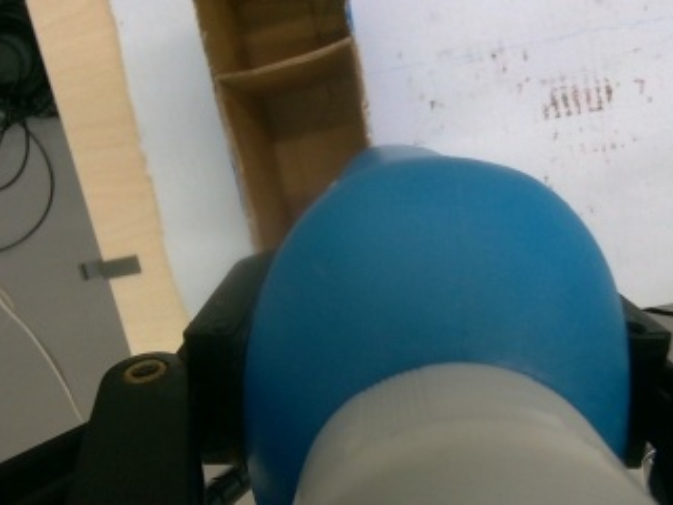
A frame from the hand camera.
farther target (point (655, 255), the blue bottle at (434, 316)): point (655, 255)
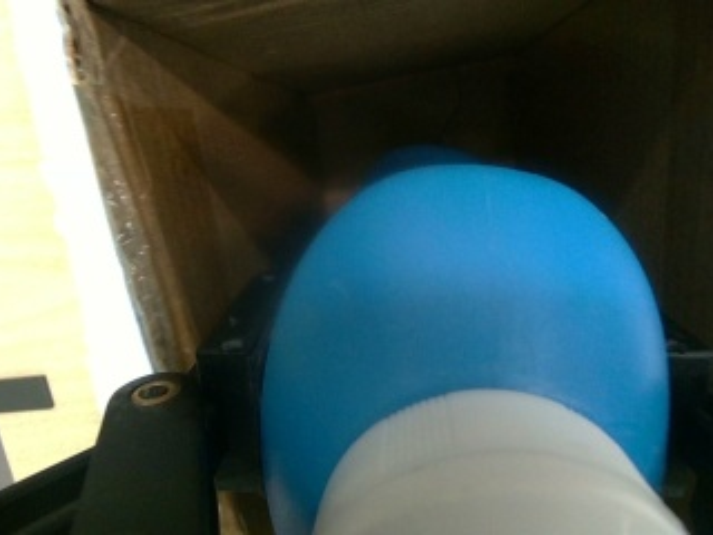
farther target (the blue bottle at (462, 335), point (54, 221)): point (54, 221)
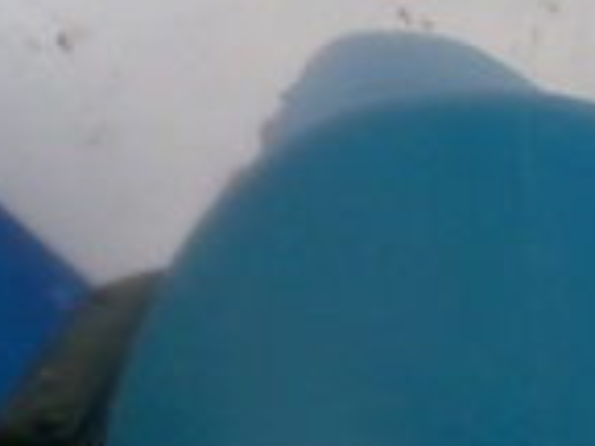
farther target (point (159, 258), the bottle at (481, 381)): point (159, 258)
